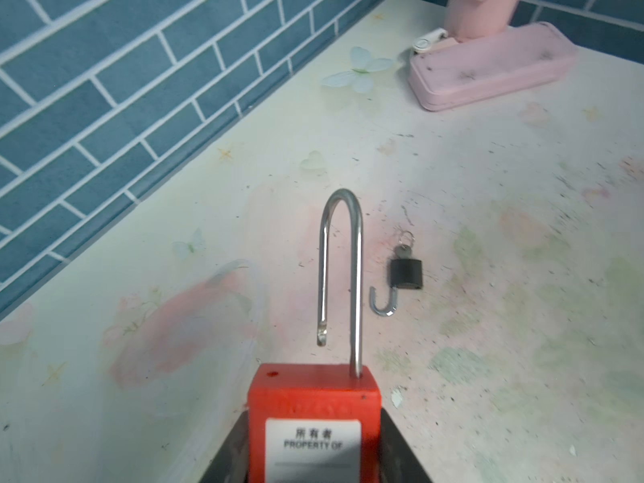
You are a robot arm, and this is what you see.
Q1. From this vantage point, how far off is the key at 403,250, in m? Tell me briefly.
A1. Measured from the camera, the key at 403,250 is 0.307m away.

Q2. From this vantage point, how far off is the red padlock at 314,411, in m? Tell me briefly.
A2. Measured from the camera, the red padlock at 314,411 is 0.073m away.

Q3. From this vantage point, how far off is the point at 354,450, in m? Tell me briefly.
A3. Measured from the camera, the point at 354,450 is 0.073m away.

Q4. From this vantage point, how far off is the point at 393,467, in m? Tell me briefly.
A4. Measured from the camera, the point at 393,467 is 0.067m away.

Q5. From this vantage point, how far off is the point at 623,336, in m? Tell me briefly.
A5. Measured from the camera, the point at 623,336 is 0.251m away.

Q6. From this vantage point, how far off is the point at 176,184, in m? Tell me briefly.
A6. Measured from the camera, the point at 176,184 is 0.394m away.

